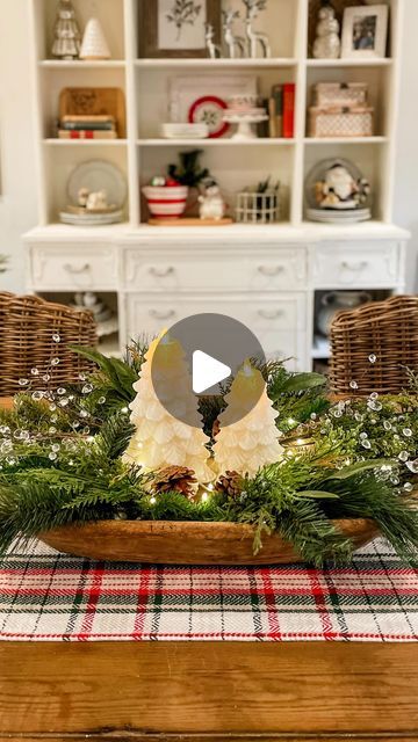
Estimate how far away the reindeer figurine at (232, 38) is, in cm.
350.2
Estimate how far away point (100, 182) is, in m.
3.742
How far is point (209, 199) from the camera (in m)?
3.605
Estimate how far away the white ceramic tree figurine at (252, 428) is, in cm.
116.0
